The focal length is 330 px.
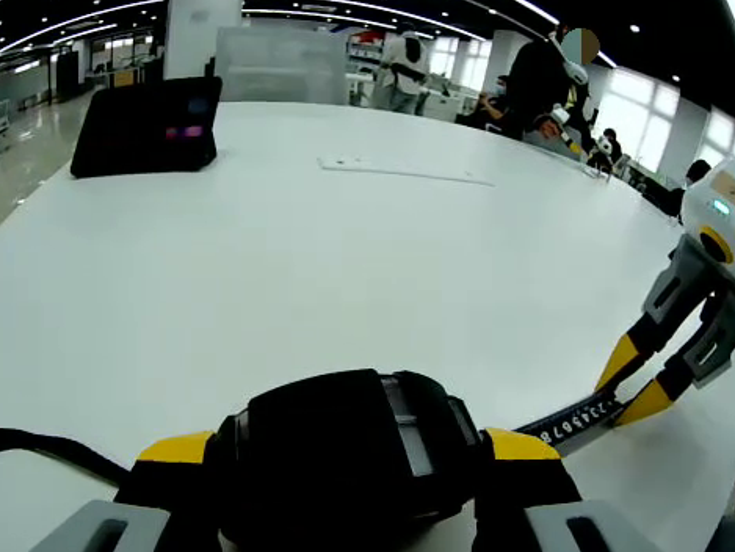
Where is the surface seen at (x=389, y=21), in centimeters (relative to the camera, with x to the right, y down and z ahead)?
(47.1, -514.1, 525.1)

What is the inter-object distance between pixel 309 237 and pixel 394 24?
7153mm

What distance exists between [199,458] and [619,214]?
0.997m

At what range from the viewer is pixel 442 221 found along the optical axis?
1.235 ft

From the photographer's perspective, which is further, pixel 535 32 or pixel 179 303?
pixel 535 32

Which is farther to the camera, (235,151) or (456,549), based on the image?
(235,151)

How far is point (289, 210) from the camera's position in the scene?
13.04 inches

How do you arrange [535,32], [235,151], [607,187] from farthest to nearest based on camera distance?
[535,32] → [607,187] → [235,151]

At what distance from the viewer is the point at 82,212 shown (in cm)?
26.9

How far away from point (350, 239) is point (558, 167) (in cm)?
102.3

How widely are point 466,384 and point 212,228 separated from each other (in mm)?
251

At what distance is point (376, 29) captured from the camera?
5380 mm

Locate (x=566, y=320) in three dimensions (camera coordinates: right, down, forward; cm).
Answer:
(18.5, 4.0, 26.8)

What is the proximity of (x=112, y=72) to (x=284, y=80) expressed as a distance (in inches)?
210.27

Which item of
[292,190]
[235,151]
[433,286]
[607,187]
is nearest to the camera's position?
[433,286]

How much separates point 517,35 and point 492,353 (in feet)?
23.285

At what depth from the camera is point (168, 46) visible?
10.053 feet

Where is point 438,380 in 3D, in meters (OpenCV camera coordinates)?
(0.043, 0.064, 0.194)

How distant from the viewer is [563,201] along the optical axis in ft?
1.982

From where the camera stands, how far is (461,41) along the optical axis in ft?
17.938

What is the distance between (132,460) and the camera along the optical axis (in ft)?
0.368

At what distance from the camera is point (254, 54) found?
857 mm

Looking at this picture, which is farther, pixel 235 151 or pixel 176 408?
pixel 235 151
